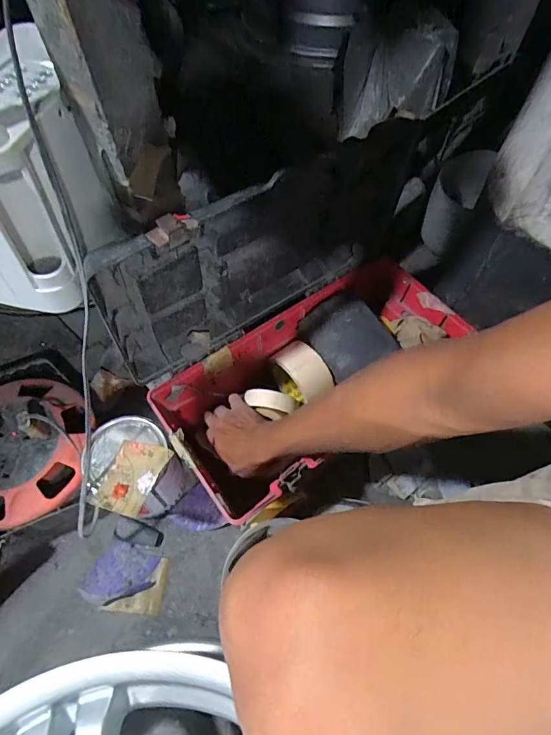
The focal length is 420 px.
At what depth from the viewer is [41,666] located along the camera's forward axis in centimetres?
50.0

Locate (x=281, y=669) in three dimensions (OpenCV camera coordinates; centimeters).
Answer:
(0.2, 11.5, 16.0)

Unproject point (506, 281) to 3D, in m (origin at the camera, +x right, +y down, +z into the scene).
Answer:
(0.279, -0.104, 0.507)

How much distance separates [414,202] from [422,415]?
0.562 meters

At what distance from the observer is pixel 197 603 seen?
0.547 meters

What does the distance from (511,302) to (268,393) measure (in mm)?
330

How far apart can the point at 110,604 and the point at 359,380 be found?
442 mm

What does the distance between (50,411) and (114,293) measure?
0.250 metres

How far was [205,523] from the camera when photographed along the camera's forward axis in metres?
0.586

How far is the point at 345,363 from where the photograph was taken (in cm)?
58.1

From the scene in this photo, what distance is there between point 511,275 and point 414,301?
0.513 feet

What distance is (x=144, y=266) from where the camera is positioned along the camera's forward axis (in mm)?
396

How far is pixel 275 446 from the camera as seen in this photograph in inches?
18.26

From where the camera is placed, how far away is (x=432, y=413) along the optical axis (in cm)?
33.1

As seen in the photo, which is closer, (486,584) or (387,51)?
(486,584)

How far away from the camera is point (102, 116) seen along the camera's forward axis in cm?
31.0

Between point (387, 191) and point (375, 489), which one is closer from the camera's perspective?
point (387, 191)

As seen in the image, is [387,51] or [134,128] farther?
[387,51]

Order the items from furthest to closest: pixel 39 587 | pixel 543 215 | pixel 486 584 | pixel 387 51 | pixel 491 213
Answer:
pixel 387 51, pixel 39 587, pixel 491 213, pixel 543 215, pixel 486 584

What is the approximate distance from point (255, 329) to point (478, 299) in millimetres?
297

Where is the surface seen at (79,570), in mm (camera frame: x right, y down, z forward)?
(-261, 270, 558)

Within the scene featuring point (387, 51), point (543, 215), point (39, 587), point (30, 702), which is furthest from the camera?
point (387, 51)

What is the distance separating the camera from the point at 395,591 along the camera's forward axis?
17.0 centimetres
